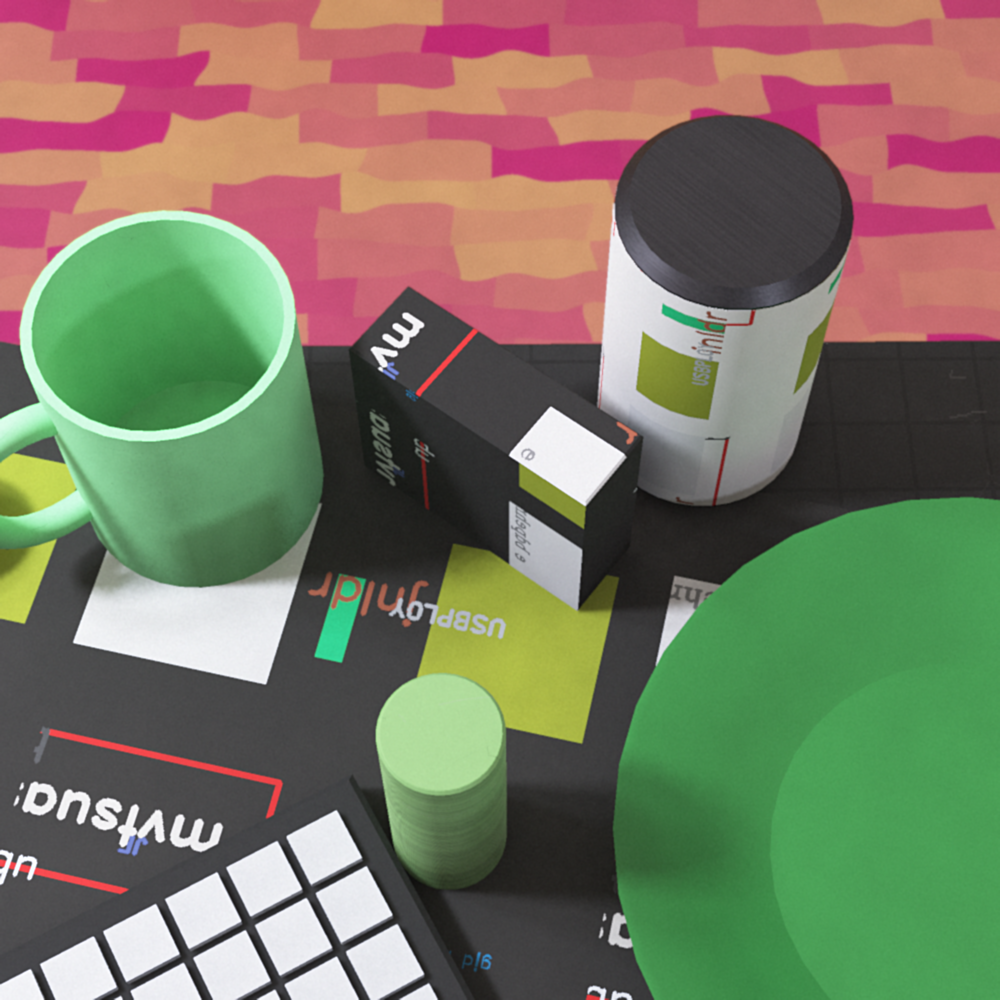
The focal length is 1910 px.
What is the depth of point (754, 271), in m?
0.511
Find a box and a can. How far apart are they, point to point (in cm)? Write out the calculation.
Box: at (495, 446), depth ~ 54.5 cm
Can: at (720, 301), depth ~ 51.0 cm
Offset across the image ~ 7.1 cm
Depth offset = 54.5 - 51.0 = 3.5 cm
Straight-line distance = sqrt(offset across the image**2 + depth offset**2) = sqrt(7.1**2 + 3.5**2) = 7.9 cm
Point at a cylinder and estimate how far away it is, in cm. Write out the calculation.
Pixel: (444, 778)
Opposite edges: (383, 781), (505, 781)
Size in the image = 505 - 383 = 122 px
Real size ~ 3.3 cm
Depth = focal length * real size / size in the image = 1910 * 3.3 / 122 = 51.7 cm
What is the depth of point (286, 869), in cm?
54.3
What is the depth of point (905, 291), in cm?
145.9
